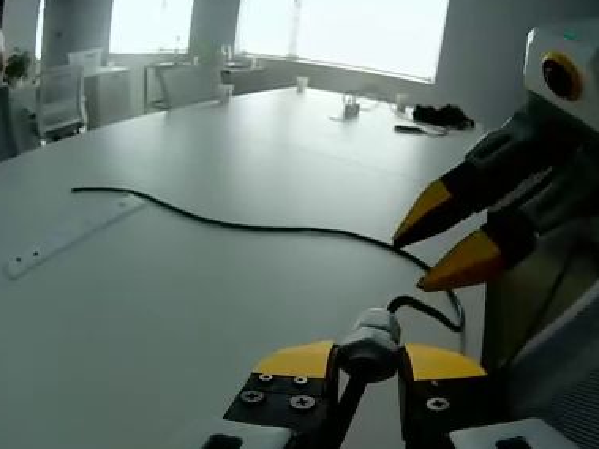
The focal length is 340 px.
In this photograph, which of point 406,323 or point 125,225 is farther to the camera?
point 125,225

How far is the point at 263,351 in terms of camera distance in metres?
0.326

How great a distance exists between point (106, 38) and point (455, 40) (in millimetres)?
4600

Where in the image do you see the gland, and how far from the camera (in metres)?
(370, 342), 0.108 metres

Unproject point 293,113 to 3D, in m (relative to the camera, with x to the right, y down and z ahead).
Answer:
(-0.035, -0.448, 1.309)

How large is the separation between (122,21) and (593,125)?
5089 millimetres

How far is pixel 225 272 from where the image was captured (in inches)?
16.97

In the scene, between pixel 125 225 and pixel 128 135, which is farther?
pixel 128 135

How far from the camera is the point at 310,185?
0.690m

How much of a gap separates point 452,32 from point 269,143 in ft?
5.857

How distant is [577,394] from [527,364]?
0.076 metres

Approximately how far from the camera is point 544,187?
14.9 cm

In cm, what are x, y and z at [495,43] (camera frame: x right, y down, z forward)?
(125.8, -120.7, 170.0)

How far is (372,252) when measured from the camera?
49.2 cm

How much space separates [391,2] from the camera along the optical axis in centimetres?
201.0

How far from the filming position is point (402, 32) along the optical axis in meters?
2.075

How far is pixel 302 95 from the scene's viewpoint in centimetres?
173.1

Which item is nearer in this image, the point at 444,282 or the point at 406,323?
the point at 444,282
